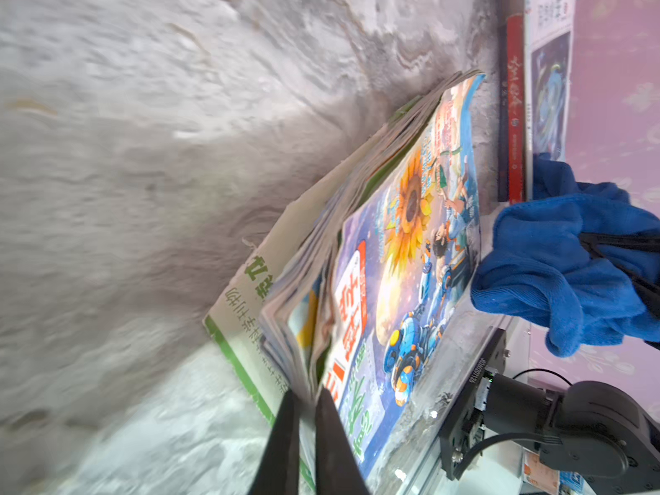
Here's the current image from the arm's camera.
Q1. How far is the surface at (234,359) from me, looking through this camera? Measure in centimeters.
A1. The camera is 11.7 centimetres from the surface at (234,359).

Q2. Depth ordering question: the surface at (15,379) in front of the surface at (435,116) relative to the camera? Write 1 for yes and 0 for no.
A2. 1

Q3. Answer this for the image: the surface at (99,382) closer to the camera than the surface at (566,47)? Write 1 for yes and 0 for no.
A3. 1

Q4. Which is nearer to the camera, would you say: the surface at (553,337) or the surface at (5,222)?
A4. That's the surface at (5,222).

Q5. Could you tell me how far apart the surface at (553,337) and the surface at (566,47) really are? Measure in centimeters.
A5. Straight line: 36.8 centimetres.

